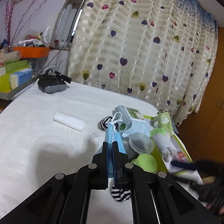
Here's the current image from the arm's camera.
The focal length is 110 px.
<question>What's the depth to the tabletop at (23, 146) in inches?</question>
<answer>7.1 inches.</answer>
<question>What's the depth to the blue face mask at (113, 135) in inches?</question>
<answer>5.6 inches.</answer>
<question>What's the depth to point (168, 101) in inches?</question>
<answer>37.3 inches.</answer>
